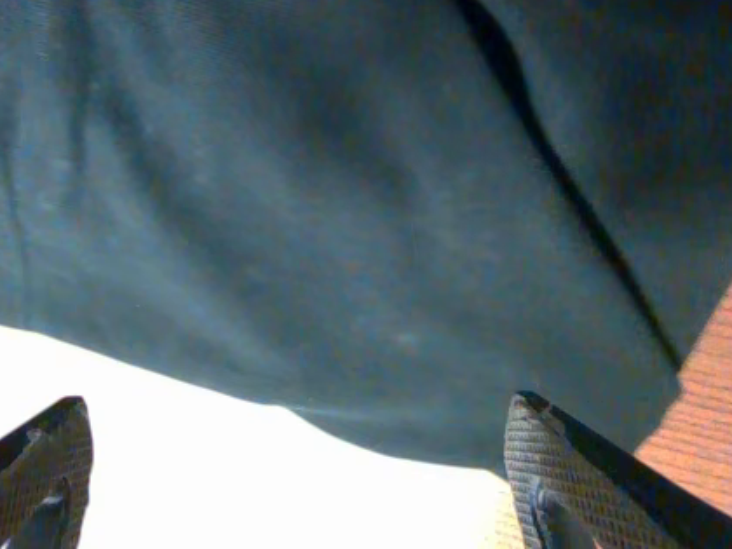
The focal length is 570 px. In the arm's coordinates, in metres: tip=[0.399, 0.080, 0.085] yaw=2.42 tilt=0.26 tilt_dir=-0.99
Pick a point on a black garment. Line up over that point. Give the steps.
Black garment: pixel (363, 166)
Spot straight below the gripper: (363, 260)
Gap right in the picture ≈ -0.001 m
Gap up in the picture ≈ 0.028 m
Picture right, in the arm's axes = (cos(yaw), sin(yaw)) = (cos(2.42), sin(2.42)) = (-0.751, 0.661)
Picture up, in the arm's axes = (-sin(yaw), cos(yaw)) = (-0.661, -0.751)
Move = gap right × picture right + gap up × picture up = -0.001 × (-0.751, 0.661) + 0.028 × (-0.661, -0.751) = (-0.018, -0.022) m
Target = tip + move = (0.399, 0.080) + (-0.018, -0.022) = (0.381, 0.058) m
Distance to move = √((-0.018)² + (-0.022)²) = 0.028 m
Lined up to begin with (within 0.02 m)? 0.028 ≥ 0.02, so no
